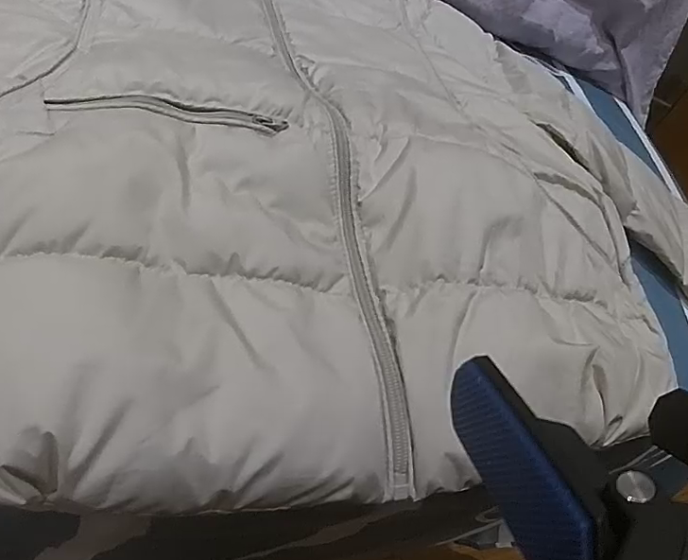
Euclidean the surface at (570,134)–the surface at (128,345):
44 centimeters.
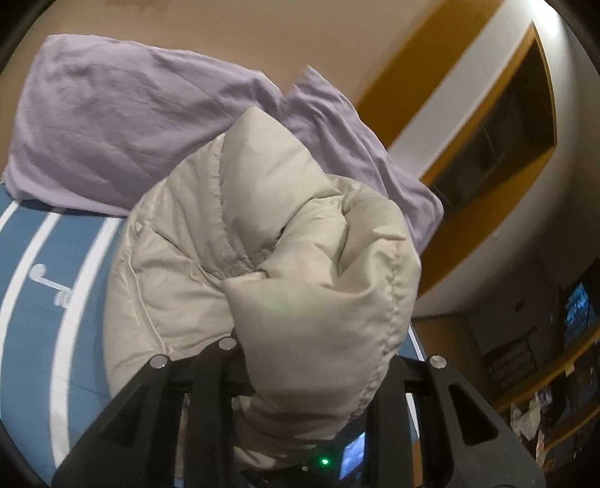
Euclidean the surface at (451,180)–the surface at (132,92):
147 centimeters.
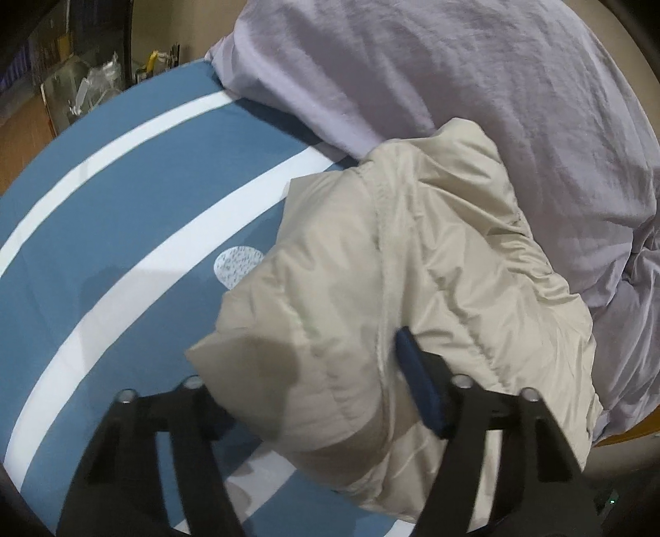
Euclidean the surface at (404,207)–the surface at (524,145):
12 centimeters.
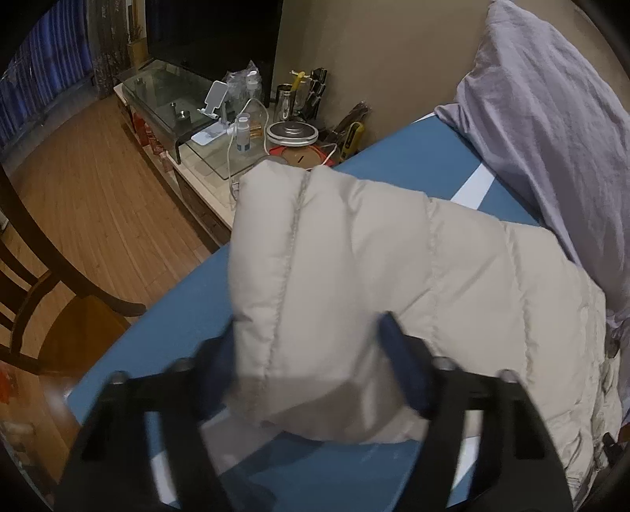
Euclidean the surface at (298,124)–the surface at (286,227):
65 centimeters.
